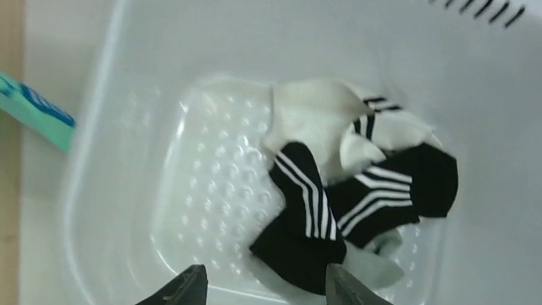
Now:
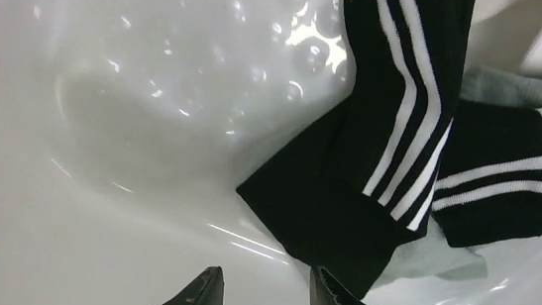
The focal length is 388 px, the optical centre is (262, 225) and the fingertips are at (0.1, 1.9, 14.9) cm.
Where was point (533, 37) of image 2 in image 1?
[340, 159]
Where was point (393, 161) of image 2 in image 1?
[311, 216]
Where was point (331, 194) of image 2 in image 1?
[292, 241]
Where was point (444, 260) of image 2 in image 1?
[368, 265]
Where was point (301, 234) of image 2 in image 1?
[289, 267]
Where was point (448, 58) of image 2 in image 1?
[311, 173]
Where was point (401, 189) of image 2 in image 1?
[319, 225]
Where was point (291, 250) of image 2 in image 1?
[289, 277]
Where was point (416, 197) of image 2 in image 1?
[326, 226]
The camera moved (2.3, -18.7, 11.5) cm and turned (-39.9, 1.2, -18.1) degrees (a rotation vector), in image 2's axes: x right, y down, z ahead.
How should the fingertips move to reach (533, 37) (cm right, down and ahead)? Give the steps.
Match in image 1: (340, 159)
Lens distortion: small
Without the rotation = (340, 159) rotated by (39.9, -1.2, 18.1) degrees = (447, -170)
Shift in y = -170 - 37 = -207 px
Pixels from centre = -170 - 225 = -395 px
Depth = (focal length * move down - pixels from centre * move ahead) / shift = (388 * (-18.7) - (-395) * 11.5) / (-207) = (-7255.6 - (-4542.5)) / (-207) = -2713.1 / (-207) = 13.1 cm
Right of the camera ≈ 9.3 cm
Down from the camera ≈ -6.5 cm
From the fingertips = (right, down, depth) - fingertips = (9.3, -6.5, 13.1) - (0.1, 1.9, 14.9) = (9.2, -8.4, -1.8) cm
Would the fingertips close on that exact spot? no
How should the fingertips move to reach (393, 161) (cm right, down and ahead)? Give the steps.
Match in image 1: (311, 216)
Lens distortion: small
Without the rotation = (311, 216) rotated by (39.9, -1.2, 18.1) degrees = (369, -85)
Shift in y = -85 - 161 = -246 px
Pixels from centre = -85 - 225 = -310 px
Depth = (focal length * move down - pixels from centre * move ahead) / shift = (388 * (-18.7) - (-310) * 11.5) / (-246) = (-7255.6 - (-3565)) / (-246) = -3690.6 / (-246) = 15.0 cm
Right of the camera = (x - centre x) * depth / focal length = (393 - 262) * 15.0 / 388 = 5.1 cm
Down from the camera = (y - centre y) * depth / focal length = (161 - 225) * 15.0 / 388 = -2.5 cm
From the fingertips = (right, down, depth) - fingertips = (5.1, -2.5, 15.0) - (0.1, 1.9, 14.9) = (5.0, -4.4, 0.1) cm
Would the fingertips close on that exact spot? no
